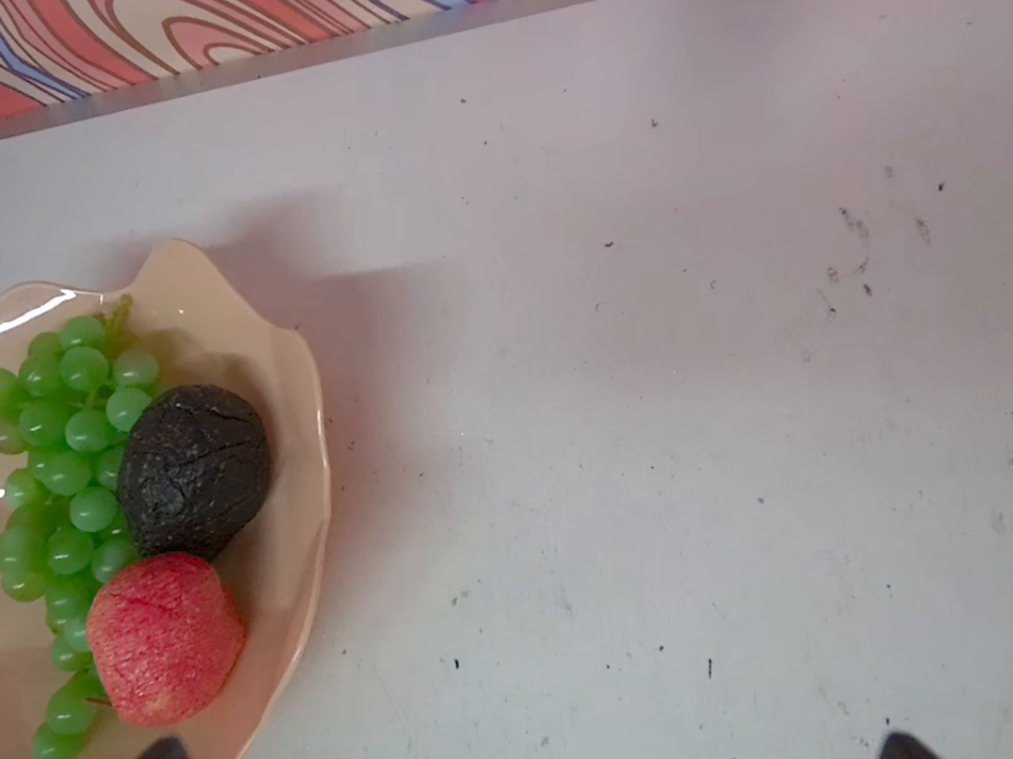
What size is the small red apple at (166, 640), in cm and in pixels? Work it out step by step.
Physical span ≈ 6.0 cm
Edge pixels: (129, 566), (201, 710)
Span in pixels = √((201 - 129)² + (710 - 566)²) = 161 px
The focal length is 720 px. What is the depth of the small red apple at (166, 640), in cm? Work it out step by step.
Distance = focal length · physical span / span in pixels = 720 · 6.0 / 161 = 26.8 cm
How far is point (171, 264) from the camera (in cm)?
33.2
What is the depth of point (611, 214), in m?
0.348
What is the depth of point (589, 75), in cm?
38.1
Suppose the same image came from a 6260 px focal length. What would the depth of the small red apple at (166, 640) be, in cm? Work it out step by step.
Distance = focal length · physical span / span in pixels = 6260 · 6.0 / 161 = 233.3 cm
